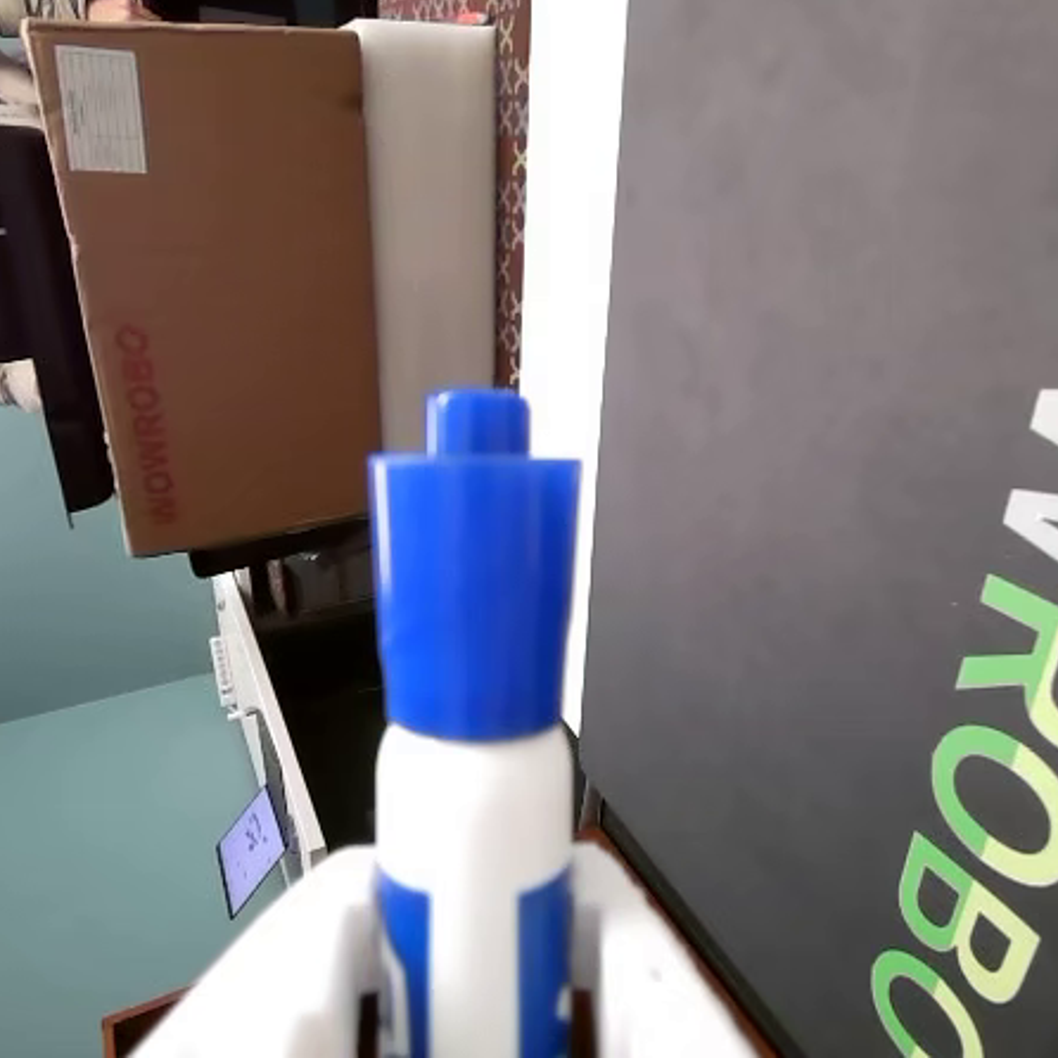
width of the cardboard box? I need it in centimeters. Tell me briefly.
I'd say 20.0 cm.
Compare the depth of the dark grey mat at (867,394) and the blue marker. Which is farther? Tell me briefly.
The dark grey mat is deeper.
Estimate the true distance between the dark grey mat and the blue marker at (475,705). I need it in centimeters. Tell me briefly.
It comes to 17.7 cm.
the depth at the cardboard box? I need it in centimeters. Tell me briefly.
The cardboard box sits about 58.2 cm away.
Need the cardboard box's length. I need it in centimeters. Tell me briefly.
Roughly 36.7 cm at its longest.
